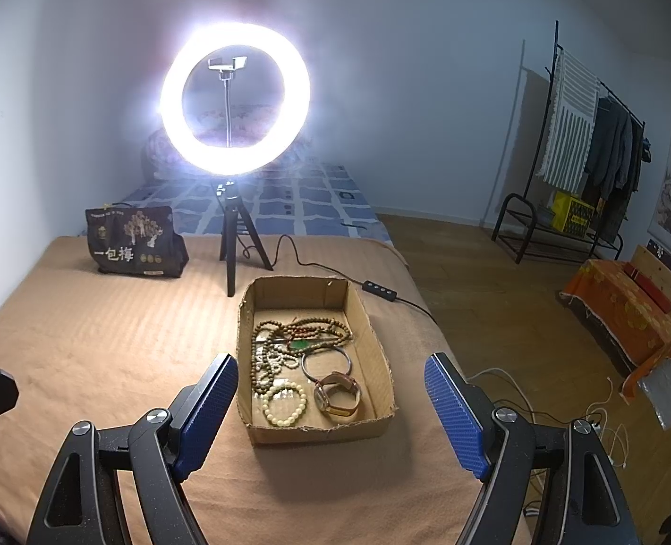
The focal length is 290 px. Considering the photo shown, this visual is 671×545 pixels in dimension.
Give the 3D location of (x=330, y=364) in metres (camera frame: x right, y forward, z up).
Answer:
(-0.007, 0.401, -0.131)

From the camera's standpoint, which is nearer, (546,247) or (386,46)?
(386,46)

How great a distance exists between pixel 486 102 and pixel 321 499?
214.1cm

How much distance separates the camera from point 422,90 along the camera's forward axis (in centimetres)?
147.4

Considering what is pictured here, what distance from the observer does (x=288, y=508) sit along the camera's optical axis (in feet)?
0.734

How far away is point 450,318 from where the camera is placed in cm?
105.3

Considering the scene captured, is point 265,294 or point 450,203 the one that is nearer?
point 265,294

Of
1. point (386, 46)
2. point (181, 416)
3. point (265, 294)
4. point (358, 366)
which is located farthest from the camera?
point (386, 46)

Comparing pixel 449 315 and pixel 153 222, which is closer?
pixel 153 222

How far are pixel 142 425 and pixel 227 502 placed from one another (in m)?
0.254

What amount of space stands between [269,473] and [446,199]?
1993 millimetres

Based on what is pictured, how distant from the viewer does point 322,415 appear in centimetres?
32.5

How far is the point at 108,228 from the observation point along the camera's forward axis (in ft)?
1.527

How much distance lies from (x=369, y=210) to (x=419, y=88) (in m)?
1.087

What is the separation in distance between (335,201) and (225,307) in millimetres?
688

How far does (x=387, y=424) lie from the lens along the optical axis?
0.287 metres

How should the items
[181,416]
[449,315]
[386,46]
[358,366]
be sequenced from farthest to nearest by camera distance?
[386,46], [449,315], [358,366], [181,416]

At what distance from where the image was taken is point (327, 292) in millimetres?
489

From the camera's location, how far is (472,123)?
1.597m

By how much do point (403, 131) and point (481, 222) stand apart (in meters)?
0.934

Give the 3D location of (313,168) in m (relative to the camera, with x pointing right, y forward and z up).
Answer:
(-0.118, 1.492, 0.562)

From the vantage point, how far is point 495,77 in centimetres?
140.3

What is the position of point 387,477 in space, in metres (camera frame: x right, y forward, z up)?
(0.060, 0.266, -0.232)
